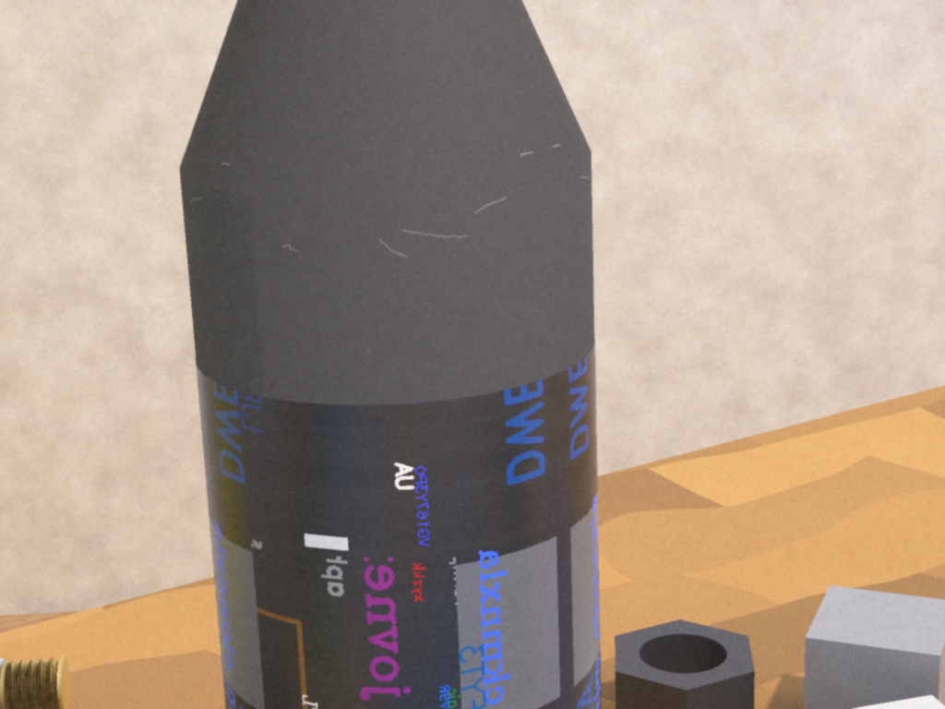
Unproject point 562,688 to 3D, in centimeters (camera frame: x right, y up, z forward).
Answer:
(1.7, -6.3, 31.7)

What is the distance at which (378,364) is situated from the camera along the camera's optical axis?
28.5 centimetres

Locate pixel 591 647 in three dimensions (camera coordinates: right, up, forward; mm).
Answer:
(23, -57, 326)

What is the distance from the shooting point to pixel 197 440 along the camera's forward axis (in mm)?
2632

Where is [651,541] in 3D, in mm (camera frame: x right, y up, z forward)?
(65, -67, 610)

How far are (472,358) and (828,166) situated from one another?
2.361 m

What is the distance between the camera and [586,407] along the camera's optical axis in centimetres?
31.3

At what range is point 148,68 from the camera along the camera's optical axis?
97.20 inches

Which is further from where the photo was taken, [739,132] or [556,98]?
[739,132]

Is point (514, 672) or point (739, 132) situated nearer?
point (514, 672)

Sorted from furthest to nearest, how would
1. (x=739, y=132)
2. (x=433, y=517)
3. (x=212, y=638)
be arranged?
1. (x=739, y=132)
2. (x=212, y=638)
3. (x=433, y=517)

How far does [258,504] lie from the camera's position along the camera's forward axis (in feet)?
0.988

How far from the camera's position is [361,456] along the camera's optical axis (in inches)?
11.41

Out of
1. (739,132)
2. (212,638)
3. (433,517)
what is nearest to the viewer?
(433,517)

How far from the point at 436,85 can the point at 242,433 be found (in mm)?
71

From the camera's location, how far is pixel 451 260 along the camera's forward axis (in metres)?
0.282

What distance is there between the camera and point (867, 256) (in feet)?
8.566

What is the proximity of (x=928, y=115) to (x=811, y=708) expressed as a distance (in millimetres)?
2229

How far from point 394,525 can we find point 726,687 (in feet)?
0.654

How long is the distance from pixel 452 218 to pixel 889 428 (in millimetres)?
476

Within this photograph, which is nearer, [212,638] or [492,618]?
[492,618]

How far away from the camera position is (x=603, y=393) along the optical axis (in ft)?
8.690

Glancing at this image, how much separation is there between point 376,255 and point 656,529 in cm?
36.0
